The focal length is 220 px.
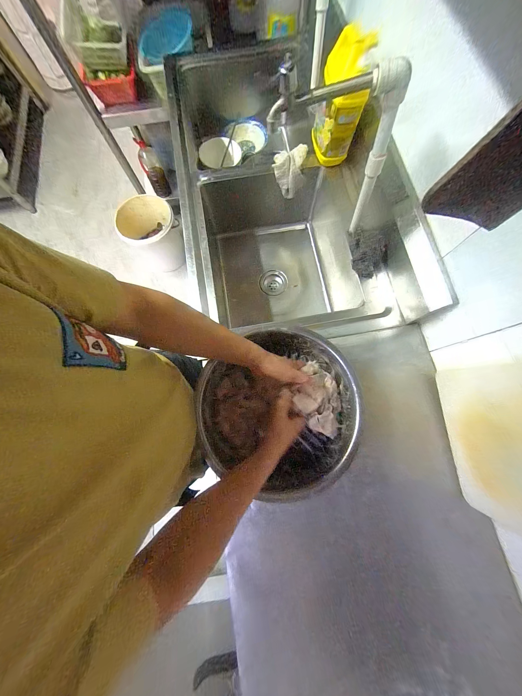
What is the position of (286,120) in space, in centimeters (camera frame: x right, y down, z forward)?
(11.7, -104.7, 103.5)

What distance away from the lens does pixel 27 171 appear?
5.271 feet

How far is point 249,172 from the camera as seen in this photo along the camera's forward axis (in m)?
0.748

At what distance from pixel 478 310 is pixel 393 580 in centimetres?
62.6

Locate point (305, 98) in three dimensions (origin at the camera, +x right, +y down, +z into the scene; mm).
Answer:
(77, -429, 387)

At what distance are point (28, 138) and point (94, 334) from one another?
2.363m

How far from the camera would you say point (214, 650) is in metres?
0.633

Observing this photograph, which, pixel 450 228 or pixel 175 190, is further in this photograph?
pixel 175 190

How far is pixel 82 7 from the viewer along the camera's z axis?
86.4 cm

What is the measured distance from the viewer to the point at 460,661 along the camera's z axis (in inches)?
17.02

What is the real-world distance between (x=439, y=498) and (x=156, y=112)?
1.719 m

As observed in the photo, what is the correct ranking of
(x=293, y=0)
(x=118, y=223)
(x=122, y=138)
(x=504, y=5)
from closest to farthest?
1. (x=504, y=5)
2. (x=293, y=0)
3. (x=122, y=138)
4. (x=118, y=223)

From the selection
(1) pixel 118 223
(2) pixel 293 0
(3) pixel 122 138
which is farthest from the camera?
(1) pixel 118 223

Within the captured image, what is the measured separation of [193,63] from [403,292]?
4.245ft

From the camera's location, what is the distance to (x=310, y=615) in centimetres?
46.1

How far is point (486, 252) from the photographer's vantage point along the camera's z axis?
18.02 inches

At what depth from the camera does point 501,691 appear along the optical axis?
1.329ft

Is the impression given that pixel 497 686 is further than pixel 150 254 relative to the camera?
No

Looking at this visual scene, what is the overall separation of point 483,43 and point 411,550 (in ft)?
3.359

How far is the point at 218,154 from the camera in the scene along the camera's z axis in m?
1.024

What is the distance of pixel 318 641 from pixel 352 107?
122.0 centimetres

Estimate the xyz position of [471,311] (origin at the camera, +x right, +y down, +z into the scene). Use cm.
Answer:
(49.5, -8.7, 52.9)

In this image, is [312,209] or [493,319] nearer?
[493,319]
